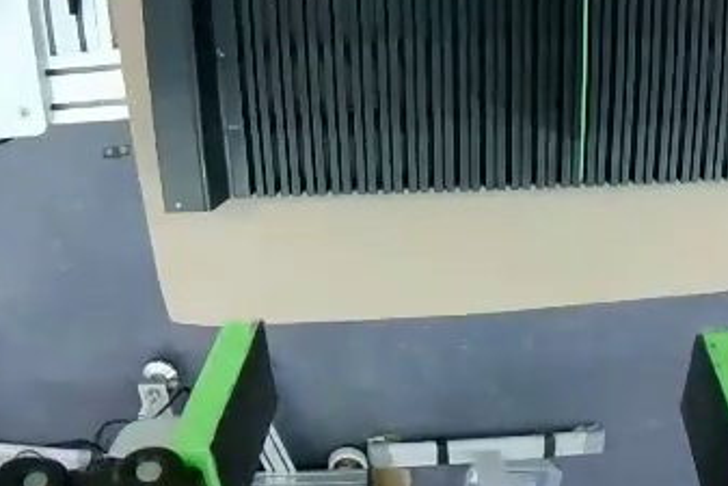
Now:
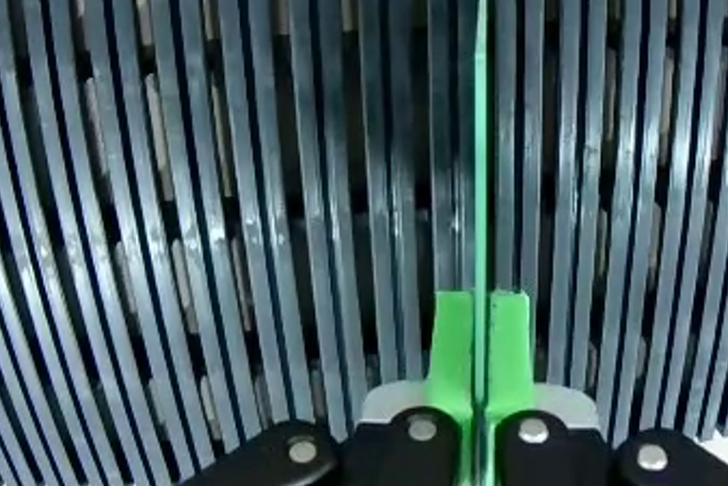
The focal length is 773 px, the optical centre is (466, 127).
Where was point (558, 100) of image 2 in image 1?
[617, 0]
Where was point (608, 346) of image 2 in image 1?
[641, 117]
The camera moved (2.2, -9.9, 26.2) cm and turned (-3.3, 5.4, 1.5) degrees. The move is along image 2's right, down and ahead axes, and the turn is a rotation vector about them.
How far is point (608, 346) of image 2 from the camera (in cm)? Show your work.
In image 1: (641, 117)
Lens distortion: too large to triangulate
Depth by eye ≈ 21.3 cm
